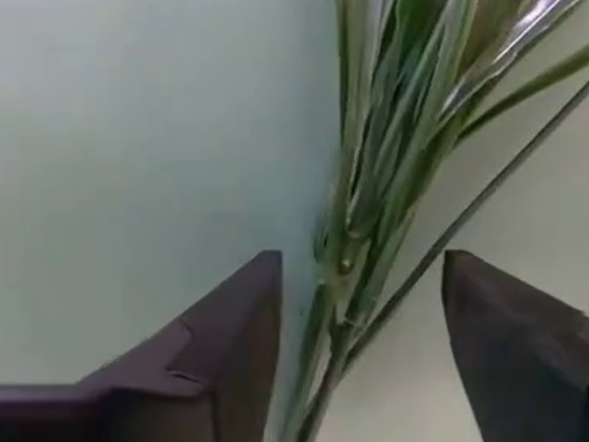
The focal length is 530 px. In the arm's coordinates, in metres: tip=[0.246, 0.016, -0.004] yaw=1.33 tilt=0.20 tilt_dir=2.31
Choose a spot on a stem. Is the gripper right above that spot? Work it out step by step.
Stem: at (329, 379)
Where the gripper would land: (375, 273)
Offset right in the image ≈ -0.010 m
Offset up in the image ≈ -0.024 m
Image right, in the arm's axes = (cos(yaw), sin(yaw)) = (cos(1.33), sin(1.33)) = (0.238, 0.971)
Image up, in the arm's axes = (-sin(yaw), cos(yaw)) = (-0.971, 0.238)
Move = offset right × image right + offset up × image up = -0.010 × (0.238, 0.971) + (-0.024) × (-0.971, 0.238) = (0.021, -0.015) m
Goal = tip + move = (0.246, 0.016) + (0.021, -0.015) = (0.267, 0.001) m
Distance to move = √(0.021² + (-0.015)²) = 0.026 m
Lined up (within 0.02 m)? 0.026 ≥ 0.02, so no
